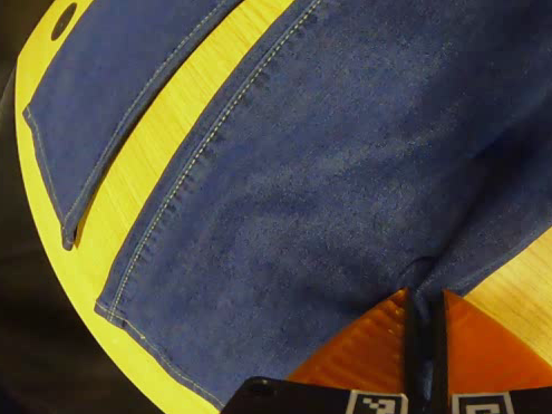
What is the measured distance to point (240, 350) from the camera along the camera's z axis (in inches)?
6.78

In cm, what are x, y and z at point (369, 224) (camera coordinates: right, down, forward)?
(3.7, 0.8, 13.7)

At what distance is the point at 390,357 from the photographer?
9.1 cm

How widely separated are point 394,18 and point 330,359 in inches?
5.98

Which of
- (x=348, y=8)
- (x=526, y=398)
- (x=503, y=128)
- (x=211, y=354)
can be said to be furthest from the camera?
(x=211, y=354)

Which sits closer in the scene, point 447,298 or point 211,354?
point 447,298

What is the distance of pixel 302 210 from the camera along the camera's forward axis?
15.1 centimetres

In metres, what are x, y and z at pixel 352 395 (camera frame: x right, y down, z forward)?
(0.012, 0.050, 0.073)

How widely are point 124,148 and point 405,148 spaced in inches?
7.57

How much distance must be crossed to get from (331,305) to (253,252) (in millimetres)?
43

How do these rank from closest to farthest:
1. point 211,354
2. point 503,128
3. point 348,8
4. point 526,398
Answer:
point 526,398 → point 503,128 → point 348,8 → point 211,354

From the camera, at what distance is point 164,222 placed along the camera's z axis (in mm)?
198

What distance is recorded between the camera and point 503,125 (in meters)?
0.109

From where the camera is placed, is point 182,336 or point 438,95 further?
point 182,336

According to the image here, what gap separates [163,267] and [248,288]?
0.203 ft

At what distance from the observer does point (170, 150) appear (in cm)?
20.6

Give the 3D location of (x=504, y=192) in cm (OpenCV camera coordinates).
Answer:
(8.2, -0.4, 11.0)

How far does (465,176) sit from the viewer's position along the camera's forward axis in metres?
0.118

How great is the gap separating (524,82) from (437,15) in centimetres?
5.2

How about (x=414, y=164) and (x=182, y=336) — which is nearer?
(x=414, y=164)

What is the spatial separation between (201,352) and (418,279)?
0.436 feet

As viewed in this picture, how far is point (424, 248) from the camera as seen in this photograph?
128mm

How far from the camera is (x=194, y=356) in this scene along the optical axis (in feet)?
0.629
